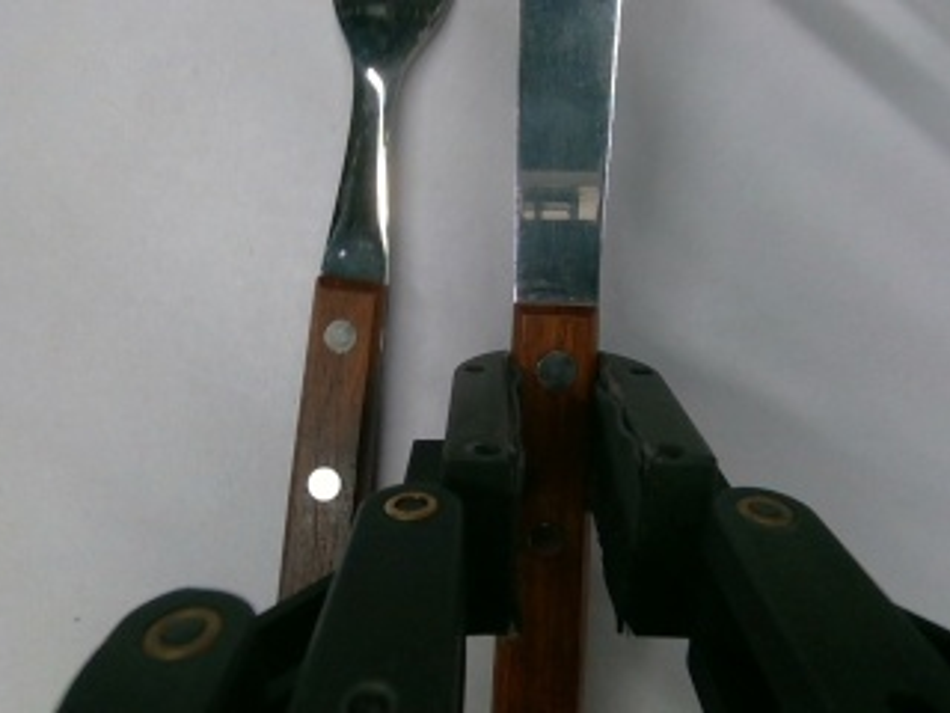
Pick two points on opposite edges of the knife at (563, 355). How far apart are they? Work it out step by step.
Physical size ≈ 1.2 cm
Endpoints: (513, 354), (596, 357)
Apparent size = √((596 − 513)² + (357 − 354)²) = 83 px
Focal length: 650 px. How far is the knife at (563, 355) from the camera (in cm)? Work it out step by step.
Distance from the camera = focal length × physical size ÷ apparent size = 650 × 1.2 ÷ 83 = 9.4 cm
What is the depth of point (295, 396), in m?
0.124
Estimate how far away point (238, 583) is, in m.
0.125
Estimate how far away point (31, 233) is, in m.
0.126
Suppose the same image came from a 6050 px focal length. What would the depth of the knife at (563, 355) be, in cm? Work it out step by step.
Distance from the camera = focal length × physical size ÷ apparent size = 6050 × 1.2 ÷ 83 = 87.5 cm
